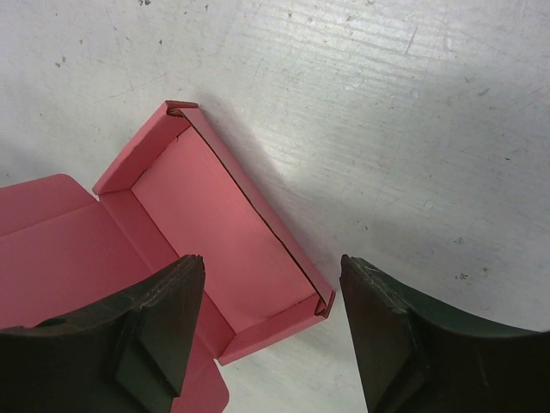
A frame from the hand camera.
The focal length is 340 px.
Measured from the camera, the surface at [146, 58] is 7.4 inches away.
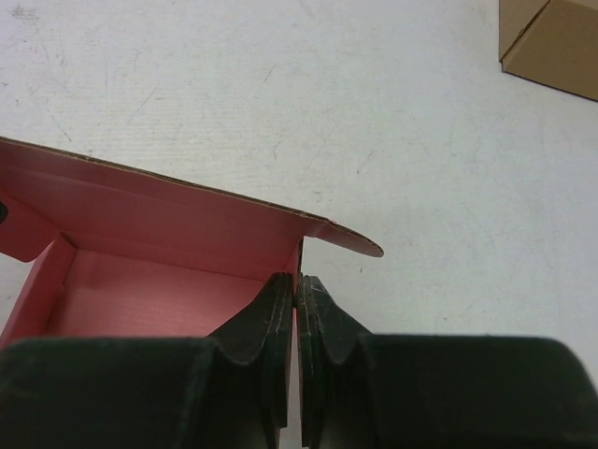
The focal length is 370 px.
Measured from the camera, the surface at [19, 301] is 7.0 inches away.
